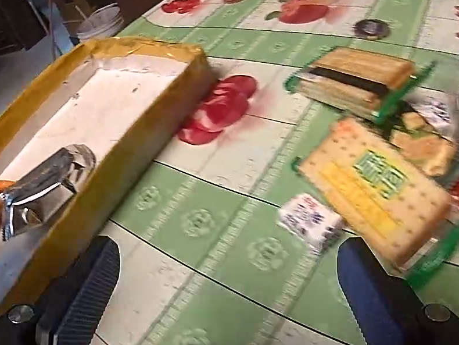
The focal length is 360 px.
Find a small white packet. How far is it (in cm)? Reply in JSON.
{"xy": [311, 221], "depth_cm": 18.4}
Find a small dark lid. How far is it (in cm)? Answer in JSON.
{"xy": [373, 29], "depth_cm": 31.4}
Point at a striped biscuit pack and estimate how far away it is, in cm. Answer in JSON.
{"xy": [360, 81], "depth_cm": 21.4}
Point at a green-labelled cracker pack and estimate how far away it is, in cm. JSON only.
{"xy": [376, 188], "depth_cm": 17.3}
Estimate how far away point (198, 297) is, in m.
0.19
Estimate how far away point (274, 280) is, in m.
0.18
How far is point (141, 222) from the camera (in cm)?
23.7
